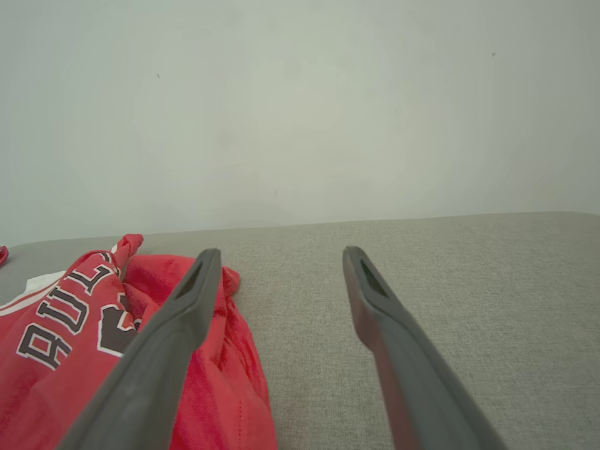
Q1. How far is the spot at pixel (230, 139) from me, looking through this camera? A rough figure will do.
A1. About 60 cm.

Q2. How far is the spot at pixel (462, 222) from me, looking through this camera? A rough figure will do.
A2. About 41 cm.

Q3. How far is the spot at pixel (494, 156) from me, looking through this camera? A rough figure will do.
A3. About 55 cm.

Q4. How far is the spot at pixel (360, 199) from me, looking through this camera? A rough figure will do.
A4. About 61 cm.

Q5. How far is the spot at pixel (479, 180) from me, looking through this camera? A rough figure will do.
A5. About 56 cm.

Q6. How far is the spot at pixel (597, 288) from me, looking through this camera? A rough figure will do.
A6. About 26 cm.

